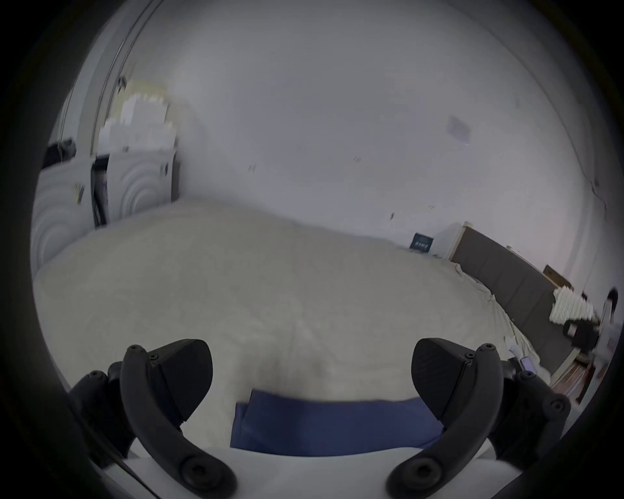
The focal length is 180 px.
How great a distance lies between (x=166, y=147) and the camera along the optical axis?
870 millimetres

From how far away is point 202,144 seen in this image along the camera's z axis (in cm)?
102.9

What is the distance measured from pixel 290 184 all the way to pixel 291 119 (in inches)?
16.86

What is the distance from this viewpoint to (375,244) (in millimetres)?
1077

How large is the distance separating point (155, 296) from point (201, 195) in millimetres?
1083

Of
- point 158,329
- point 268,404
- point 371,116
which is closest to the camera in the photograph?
point 268,404

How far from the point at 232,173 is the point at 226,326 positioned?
3.574 feet

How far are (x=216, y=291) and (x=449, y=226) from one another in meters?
1.500

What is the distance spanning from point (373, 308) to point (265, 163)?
3.426 feet

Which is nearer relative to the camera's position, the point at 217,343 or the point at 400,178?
the point at 217,343

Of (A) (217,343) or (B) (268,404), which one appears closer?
(B) (268,404)

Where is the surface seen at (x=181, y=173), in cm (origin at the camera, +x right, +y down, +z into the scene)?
(-101.8, -59.9, 111.9)

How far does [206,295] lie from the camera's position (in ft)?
1.344

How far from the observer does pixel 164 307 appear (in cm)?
32.9

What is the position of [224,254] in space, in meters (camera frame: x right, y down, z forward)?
(-0.306, 0.015, 0.591)

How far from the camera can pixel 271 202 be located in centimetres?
118.0

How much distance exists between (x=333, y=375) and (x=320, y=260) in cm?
46.4

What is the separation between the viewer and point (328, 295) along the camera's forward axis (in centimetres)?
53.9

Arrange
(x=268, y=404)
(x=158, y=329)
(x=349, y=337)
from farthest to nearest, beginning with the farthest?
(x=349, y=337), (x=158, y=329), (x=268, y=404)

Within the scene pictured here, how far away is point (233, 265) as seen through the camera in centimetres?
55.0

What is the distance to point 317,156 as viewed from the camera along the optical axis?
104.5 cm

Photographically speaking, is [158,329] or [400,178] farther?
[400,178]

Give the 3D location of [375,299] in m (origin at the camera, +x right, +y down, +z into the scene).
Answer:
(0.207, 0.161, 0.569)
